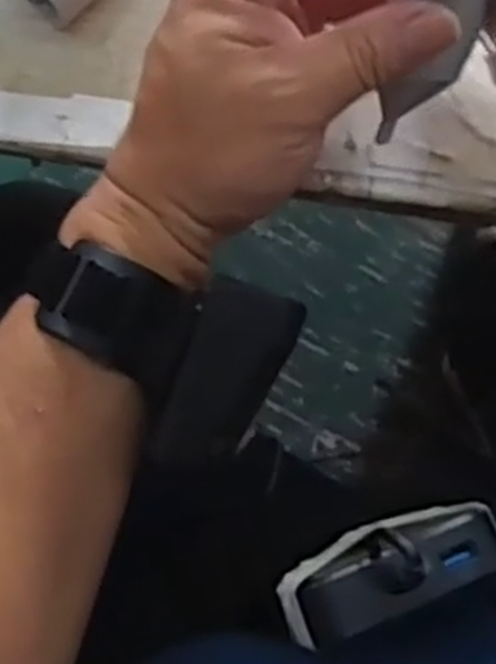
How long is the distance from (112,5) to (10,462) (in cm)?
20.3

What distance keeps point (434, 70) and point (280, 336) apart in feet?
0.36

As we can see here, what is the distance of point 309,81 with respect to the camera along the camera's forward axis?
11.97 inches

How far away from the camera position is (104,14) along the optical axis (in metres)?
0.39

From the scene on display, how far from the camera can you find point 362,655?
1.121 ft

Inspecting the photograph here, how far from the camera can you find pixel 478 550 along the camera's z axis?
335 millimetres

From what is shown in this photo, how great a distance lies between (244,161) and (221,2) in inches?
2.09

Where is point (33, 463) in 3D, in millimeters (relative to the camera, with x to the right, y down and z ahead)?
(-71, 43, 313)

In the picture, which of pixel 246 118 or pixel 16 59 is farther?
pixel 16 59

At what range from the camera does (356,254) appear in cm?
116.0

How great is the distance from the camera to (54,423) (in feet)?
1.04

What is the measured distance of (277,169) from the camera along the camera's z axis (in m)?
0.32

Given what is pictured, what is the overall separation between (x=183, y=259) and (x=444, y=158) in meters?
0.13

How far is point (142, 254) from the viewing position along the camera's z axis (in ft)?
1.08

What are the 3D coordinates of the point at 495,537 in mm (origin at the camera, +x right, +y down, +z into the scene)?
(81, 68, 339)

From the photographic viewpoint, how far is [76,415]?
322 millimetres

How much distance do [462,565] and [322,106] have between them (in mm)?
157

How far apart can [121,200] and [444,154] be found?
14.5cm

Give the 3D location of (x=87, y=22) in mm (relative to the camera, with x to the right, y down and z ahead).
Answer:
(-69, -133, 390)
